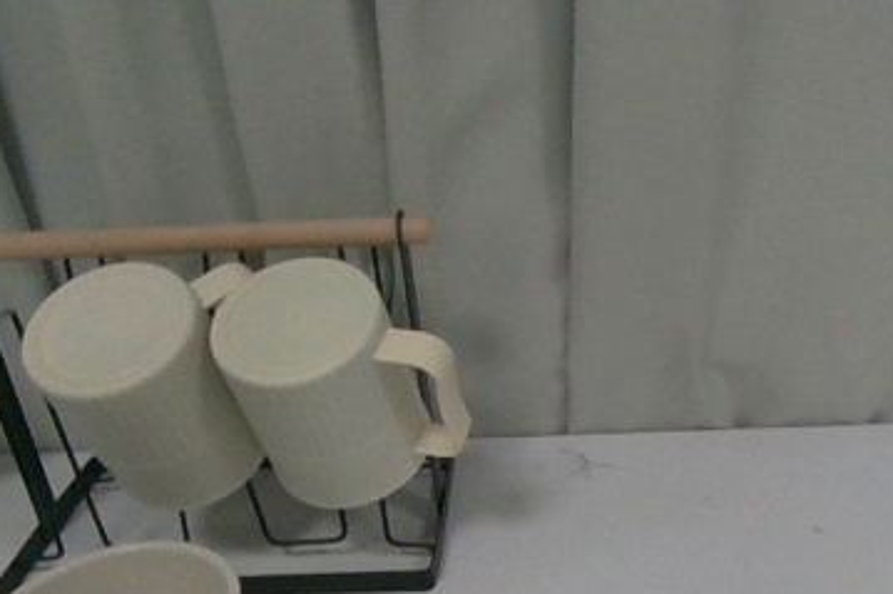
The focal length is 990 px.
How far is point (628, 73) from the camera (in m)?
0.480
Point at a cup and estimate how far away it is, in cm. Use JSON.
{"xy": [312, 354], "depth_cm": 41.6}
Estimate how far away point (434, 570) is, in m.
0.516
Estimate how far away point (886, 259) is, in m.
0.562
